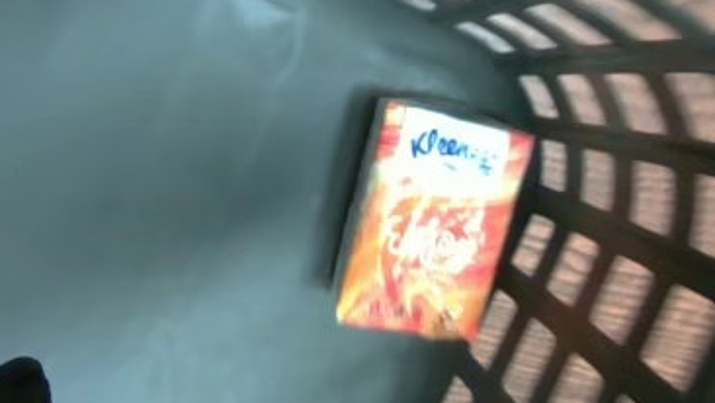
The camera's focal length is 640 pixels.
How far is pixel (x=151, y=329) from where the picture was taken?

23.4 centimetres

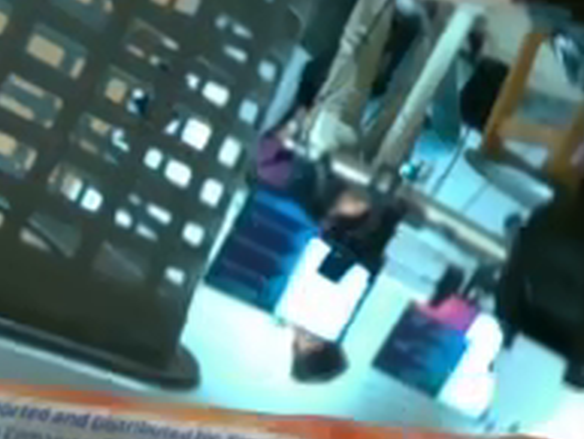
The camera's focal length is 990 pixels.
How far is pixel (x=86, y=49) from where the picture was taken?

42.2 centimetres

